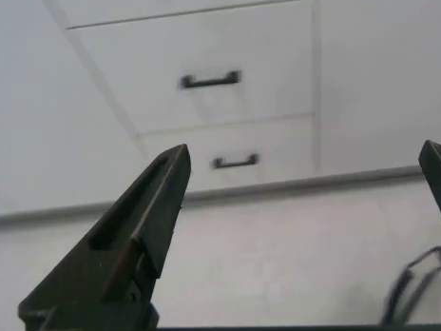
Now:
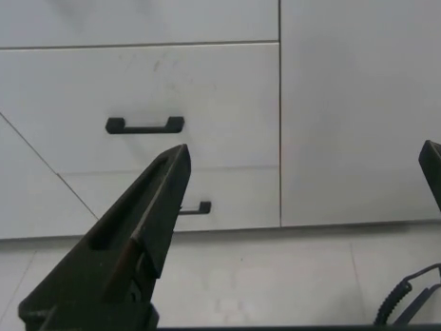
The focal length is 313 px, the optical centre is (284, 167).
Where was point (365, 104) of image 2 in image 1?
[383, 45]
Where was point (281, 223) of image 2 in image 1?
[318, 172]
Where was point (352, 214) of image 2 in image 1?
[378, 160]
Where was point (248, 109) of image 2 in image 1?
[290, 59]
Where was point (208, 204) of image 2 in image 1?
[254, 156]
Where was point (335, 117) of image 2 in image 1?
[359, 60]
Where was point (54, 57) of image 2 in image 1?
[147, 25]
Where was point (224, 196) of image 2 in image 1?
[269, 148]
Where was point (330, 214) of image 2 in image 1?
[359, 161]
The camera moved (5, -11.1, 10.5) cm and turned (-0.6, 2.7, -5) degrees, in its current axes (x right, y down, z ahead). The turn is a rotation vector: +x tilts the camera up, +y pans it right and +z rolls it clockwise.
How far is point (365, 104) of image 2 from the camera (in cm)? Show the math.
Same point in image 1: (383, 45)
Lens distortion: small
Corrected for the turn = (383, 45) rotated by (0.6, -2.7, 5) degrees = (378, 51)
Parallax in y = 51 - 104 = -53 px
Pixels from centre = 51 - 167 = -116 px
Depth = (focal length × move down - pixels from centre × move ahead) / parallax = (313 × (-11.1) - (-116) × 10.5) / (-53) = (-3474.3 - (-1218)) / (-53) = -2256.3 / (-53) = 42.6 cm
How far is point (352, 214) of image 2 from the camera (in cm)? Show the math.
Same point in image 1: (378, 160)
Lens distortion: small
Corrected for the turn = (378, 160) rotated by (0.6, -2.7, 5) degrees = (363, 164)
Parallax in y = 164 - 214 = -50 px
Pixels from centre = 164 - 167 = -3 px
Depth = (focal length × move down - pixels from centre × move ahead) / parallax = (313 × (-11.1) - (-3) × 10.5) / (-50) = (-3474.3 - (-31.5)) / (-50) = -3442.8 / (-50) = 68.9 cm
